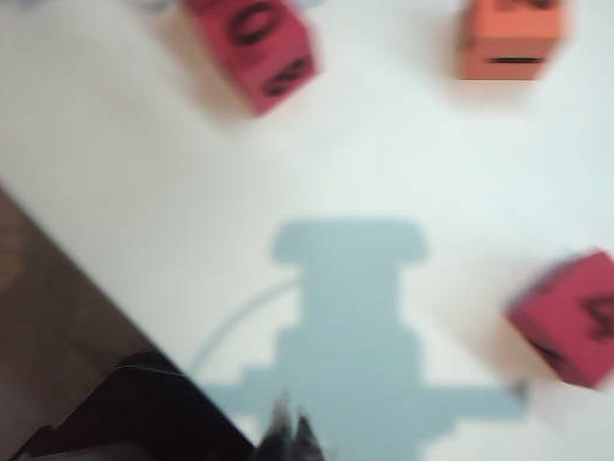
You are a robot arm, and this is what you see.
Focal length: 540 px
**My fingers need to get to the orange block @ (517, 18). Left or right, up or down, forward or back, by how much each?**
10.0 centimeters to the right, then 1.8 centimeters up, then 25.4 centimeters forward.

